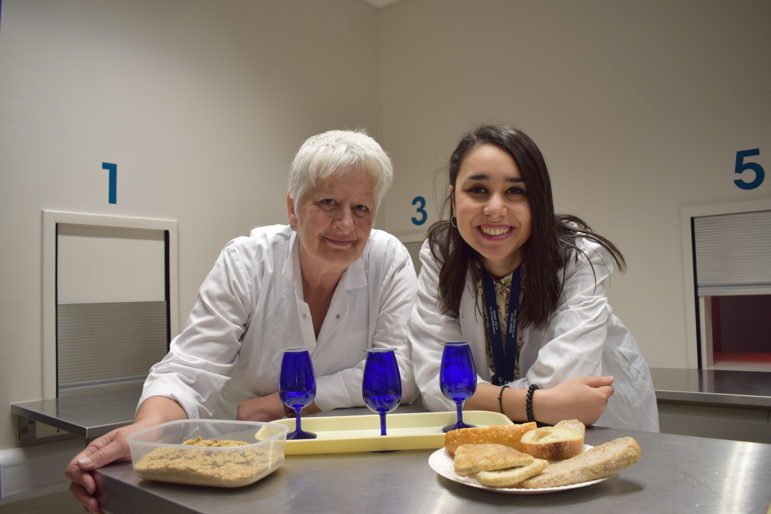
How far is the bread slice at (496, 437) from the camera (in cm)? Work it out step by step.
Endpoints: (445, 436), (536, 427)
Physical span ≈ 15.7 cm
Span in the image = √((536 - 445)² + (436 - 427)²) = 91 px
Focal length ≈ 540 px
Depth = focal length · physical span / span in the image = 540 · 15.7 / 91 = 93.2 cm
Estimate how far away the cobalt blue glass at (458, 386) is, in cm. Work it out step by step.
Endpoints: (455, 341), (459, 428)
Physical span ≈ 17.1 cm
Span in the image = √((459 - 455)² + (428 - 341)²) = 87 px
Depth = focal length · physical span / span in the image = 540 · 17.1 / 87 = 106.1 cm
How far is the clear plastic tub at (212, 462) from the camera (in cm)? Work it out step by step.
Endpoints: (130, 448), (285, 456)
Physical span ≈ 24.7 cm
Span in the image = √((285 - 130)² + (456 - 448)²) = 155 px
Depth = focal length · physical span / span in the image = 540 · 24.7 / 155 = 86.1 cm
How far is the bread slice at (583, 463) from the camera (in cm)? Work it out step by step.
Endpoints: (524, 488), (636, 441)
Physical span ≈ 17.7 cm
Span in the image = √((636 - 524)² + (488 - 441)²) = 121 px
Depth = focal length · physical span / span in the image = 540 · 17.7 / 121 = 79.0 cm
